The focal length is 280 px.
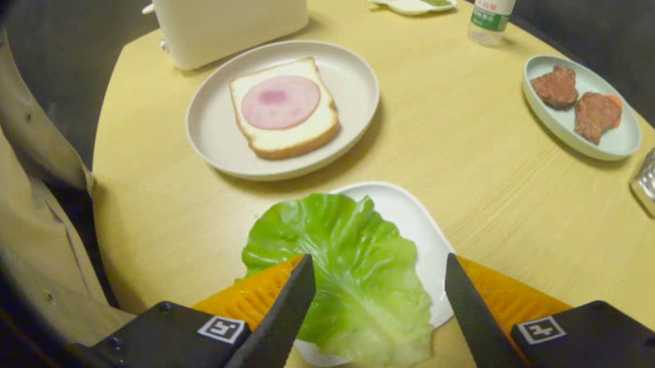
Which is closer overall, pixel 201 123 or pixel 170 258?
pixel 170 258

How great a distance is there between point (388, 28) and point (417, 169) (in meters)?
0.301

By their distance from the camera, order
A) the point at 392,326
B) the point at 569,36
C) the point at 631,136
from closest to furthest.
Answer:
1. the point at 392,326
2. the point at 631,136
3. the point at 569,36

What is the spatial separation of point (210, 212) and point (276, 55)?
226 mm

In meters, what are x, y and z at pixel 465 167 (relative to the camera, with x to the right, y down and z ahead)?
(0.132, -0.017, 0.246)

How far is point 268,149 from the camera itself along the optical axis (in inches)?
9.78

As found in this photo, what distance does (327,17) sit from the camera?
412 mm

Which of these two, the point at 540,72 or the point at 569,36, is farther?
the point at 569,36

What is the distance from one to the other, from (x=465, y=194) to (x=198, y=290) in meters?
0.263

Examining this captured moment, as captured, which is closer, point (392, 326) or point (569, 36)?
point (392, 326)

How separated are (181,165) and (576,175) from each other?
43.6 centimetres

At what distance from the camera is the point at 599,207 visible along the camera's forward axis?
19.3 centimetres

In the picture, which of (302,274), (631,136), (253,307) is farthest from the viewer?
(631,136)

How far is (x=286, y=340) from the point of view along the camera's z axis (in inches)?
3.94

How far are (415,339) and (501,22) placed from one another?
1.516 feet

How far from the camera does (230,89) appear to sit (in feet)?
0.958

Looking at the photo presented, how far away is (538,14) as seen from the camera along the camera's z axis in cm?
37.0

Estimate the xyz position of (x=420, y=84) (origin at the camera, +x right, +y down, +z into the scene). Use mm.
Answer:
(109, -139, 307)

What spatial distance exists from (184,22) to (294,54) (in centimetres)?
16.5

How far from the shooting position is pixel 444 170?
0.247 metres

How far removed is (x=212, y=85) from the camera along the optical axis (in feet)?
0.961

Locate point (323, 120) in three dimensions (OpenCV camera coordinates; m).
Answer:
(-0.005, -0.068, 0.256)

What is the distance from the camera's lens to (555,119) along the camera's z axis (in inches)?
8.51
